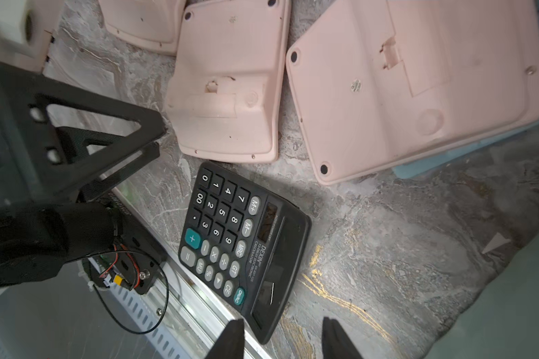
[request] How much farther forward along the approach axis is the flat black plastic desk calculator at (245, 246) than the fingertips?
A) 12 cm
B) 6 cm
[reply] A)
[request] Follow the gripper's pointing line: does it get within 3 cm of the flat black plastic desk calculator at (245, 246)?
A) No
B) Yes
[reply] A)
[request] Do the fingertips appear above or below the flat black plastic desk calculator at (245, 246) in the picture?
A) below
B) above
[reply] A)
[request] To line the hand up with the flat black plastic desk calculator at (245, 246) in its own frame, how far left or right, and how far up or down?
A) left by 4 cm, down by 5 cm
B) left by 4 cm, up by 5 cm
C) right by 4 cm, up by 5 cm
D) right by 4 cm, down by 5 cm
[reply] A)
